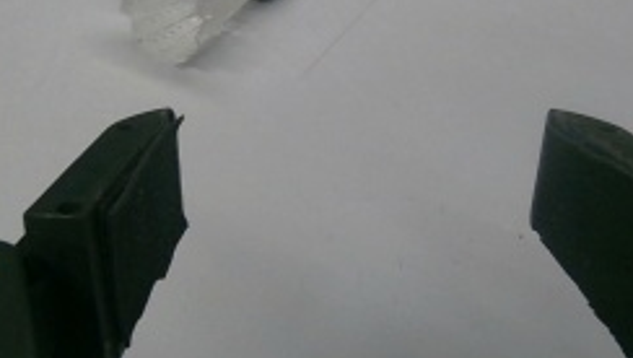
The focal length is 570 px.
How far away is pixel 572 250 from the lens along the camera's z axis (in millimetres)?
91

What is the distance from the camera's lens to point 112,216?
70mm

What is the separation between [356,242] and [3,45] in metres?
0.212

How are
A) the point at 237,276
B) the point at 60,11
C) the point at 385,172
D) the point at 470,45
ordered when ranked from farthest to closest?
the point at 60,11, the point at 470,45, the point at 385,172, the point at 237,276

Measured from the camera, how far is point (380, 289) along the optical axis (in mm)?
158

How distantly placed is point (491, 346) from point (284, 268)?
0.059 metres

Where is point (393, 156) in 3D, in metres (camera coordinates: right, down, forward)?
(0.026, -0.008, 0.190)

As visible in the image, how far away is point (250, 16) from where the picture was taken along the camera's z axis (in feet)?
0.858

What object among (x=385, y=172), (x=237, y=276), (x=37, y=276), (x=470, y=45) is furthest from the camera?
(x=470, y=45)

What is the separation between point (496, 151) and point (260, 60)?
4.13 inches

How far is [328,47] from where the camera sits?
237 millimetres

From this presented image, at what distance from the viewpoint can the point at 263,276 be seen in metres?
0.164

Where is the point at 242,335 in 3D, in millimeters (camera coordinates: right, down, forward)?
(-19, 41, 153)

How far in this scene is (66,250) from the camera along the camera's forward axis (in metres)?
0.068

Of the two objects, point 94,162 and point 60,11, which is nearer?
point 94,162

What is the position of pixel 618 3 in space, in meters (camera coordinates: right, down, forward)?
(0.130, -0.076, 0.237)

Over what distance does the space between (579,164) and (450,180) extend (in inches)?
3.71

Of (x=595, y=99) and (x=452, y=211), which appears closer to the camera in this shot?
(x=452, y=211)

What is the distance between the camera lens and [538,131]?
0.628 ft

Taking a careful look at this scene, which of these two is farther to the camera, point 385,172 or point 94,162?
point 385,172

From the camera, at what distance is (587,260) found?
87 millimetres

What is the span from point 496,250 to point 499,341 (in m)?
0.027

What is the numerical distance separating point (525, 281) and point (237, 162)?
0.327 ft
